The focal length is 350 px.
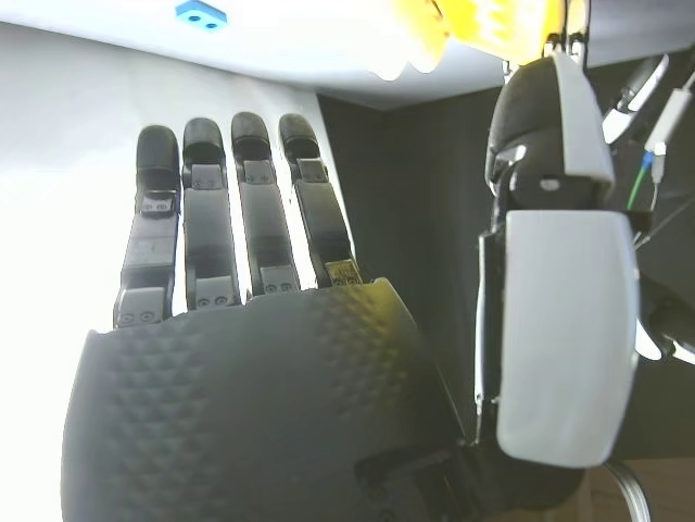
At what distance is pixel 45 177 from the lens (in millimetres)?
363

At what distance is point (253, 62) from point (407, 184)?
0.553 metres

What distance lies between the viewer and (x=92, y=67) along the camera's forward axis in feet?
1.387

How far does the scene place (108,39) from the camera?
436 mm

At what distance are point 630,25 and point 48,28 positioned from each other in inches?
33.62

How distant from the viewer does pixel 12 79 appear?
355 mm

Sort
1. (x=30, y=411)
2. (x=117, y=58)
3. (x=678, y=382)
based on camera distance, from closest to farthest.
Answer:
(x=30, y=411), (x=117, y=58), (x=678, y=382)

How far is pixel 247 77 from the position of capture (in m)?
0.623

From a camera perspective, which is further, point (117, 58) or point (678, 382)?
point (678, 382)

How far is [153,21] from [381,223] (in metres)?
0.658

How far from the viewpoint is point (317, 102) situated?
77.0 cm

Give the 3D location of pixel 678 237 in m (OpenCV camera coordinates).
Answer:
(0.710, -0.092, 0.706)

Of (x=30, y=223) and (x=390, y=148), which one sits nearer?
(x=30, y=223)

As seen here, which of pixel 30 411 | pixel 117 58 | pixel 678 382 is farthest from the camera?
pixel 678 382

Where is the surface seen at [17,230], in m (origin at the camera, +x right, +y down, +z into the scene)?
(-0.344, -0.052, 0.339)

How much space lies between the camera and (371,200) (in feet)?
3.042

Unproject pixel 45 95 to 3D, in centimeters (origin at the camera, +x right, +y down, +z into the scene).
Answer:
(-35.4, -21.5, 37.6)

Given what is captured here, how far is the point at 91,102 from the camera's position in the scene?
413mm

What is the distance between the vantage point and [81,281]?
38.1 cm

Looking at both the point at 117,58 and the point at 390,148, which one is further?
the point at 390,148

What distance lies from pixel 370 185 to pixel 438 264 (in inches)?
12.00

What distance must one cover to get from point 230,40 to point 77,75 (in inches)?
8.18

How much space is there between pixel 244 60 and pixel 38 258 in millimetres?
432
